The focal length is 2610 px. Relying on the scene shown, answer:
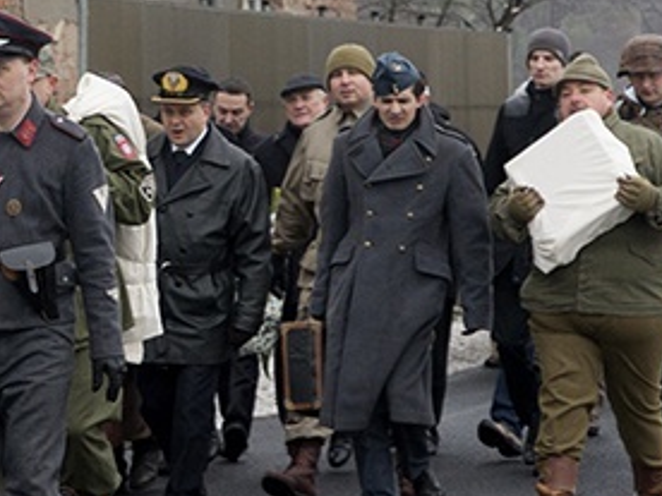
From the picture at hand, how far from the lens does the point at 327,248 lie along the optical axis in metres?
10.5

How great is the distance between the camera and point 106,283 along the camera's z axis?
26.4 feet

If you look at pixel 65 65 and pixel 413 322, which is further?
pixel 65 65

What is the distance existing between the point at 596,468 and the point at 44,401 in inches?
182

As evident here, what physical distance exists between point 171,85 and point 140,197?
5.78 feet

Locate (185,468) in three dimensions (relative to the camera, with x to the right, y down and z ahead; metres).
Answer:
(-0.57, 0.86, 10.26)

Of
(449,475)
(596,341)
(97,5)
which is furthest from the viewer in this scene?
(97,5)

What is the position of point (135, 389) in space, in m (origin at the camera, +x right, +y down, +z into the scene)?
(-0.76, 0.55, 10.23)

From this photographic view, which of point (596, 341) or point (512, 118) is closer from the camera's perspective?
point (596, 341)

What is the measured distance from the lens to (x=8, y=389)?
312 inches

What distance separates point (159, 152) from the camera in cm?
1072

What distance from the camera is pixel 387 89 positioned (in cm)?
1031

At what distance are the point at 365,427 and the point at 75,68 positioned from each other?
8.08 m

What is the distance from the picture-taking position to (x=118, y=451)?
11.2 m

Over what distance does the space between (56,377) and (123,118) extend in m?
1.46

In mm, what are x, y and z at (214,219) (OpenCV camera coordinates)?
(-469, -116, 10536)

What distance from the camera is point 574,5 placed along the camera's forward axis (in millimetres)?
67566

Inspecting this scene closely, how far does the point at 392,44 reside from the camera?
21416 millimetres

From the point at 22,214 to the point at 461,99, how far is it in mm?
15369

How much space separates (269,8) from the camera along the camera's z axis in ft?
74.5

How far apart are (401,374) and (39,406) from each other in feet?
8.46

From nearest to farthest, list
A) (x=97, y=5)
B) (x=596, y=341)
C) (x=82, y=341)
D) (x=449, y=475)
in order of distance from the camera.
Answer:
1. (x=82, y=341)
2. (x=596, y=341)
3. (x=449, y=475)
4. (x=97, y=5)

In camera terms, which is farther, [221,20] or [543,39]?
[221,20]
